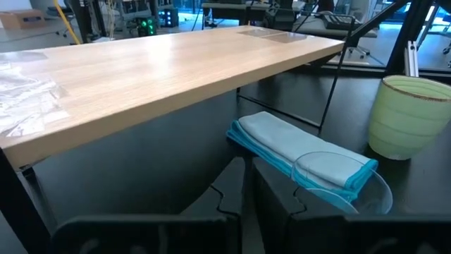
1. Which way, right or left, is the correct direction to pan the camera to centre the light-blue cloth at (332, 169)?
right
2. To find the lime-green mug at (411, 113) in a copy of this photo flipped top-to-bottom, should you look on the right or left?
right
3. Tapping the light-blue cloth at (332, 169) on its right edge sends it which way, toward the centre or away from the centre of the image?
toward the centre
